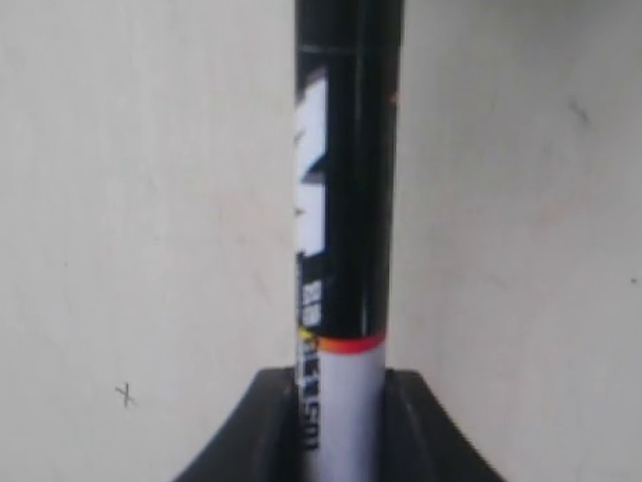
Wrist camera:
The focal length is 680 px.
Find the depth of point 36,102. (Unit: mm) around 182 millimetres
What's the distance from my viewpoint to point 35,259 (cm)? around 20.7 centimetres
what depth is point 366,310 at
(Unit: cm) around 9.4 centimetres
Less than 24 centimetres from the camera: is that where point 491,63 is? yes
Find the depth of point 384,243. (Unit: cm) around 9.2 centimetres
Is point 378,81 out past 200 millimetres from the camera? no
